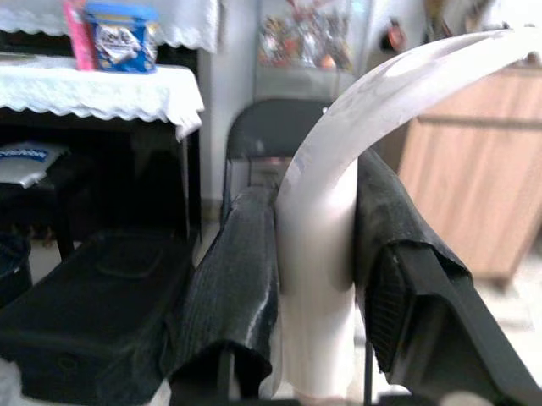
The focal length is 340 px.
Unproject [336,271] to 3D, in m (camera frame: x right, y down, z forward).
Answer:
(0.015, 0.017, 0.078)

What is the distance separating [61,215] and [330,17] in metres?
1.06

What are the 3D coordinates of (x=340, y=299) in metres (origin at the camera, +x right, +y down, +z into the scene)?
(0.016, 0.025, 0.082)

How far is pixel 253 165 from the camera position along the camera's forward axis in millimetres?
963

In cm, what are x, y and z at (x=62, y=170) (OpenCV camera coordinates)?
(-60.0, -7.6, 98.3)

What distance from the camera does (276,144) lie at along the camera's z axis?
2.919ft

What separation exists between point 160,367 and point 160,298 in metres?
0.19

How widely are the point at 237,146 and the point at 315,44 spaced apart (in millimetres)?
554

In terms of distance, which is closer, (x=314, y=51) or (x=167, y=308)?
(x=167, y=308)

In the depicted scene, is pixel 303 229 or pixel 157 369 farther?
pixel 157 369

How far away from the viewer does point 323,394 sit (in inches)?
3.90

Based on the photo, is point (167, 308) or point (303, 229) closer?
point (303, 229)

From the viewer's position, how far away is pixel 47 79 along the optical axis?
873 millimetres

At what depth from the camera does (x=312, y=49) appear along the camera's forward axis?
118.2 centimetres

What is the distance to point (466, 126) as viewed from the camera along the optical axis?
3.300 feet

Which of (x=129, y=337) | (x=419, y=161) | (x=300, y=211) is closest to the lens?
(x=300, y=211)

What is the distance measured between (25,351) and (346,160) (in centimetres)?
102.5

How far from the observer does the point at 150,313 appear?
830 mm

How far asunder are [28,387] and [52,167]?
1.876ft

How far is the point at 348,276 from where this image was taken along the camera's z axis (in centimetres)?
7.9

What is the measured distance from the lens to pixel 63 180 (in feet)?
3.15

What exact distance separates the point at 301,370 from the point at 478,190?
1.19 metres

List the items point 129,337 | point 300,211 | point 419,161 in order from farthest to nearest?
point 419,161 → point 129,337 → point 300,211
